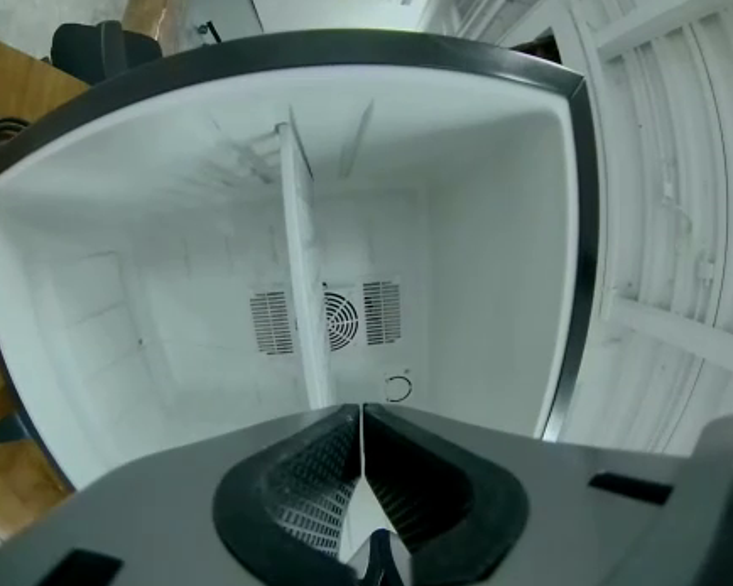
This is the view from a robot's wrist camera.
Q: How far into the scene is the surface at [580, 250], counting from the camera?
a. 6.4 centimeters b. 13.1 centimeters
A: b. 13.1 centimeters
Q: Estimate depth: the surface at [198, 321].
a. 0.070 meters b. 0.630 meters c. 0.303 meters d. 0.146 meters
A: c. 0.303 meters
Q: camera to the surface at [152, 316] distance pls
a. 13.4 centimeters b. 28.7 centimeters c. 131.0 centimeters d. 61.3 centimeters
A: b. 28.7 centimeters
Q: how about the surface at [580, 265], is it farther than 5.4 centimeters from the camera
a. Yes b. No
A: a. Yes
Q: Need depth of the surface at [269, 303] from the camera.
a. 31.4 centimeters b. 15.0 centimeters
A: a. 31.4 centimeters
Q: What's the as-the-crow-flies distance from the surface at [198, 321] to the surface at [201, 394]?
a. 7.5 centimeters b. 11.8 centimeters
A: b. 11.8 centimeters
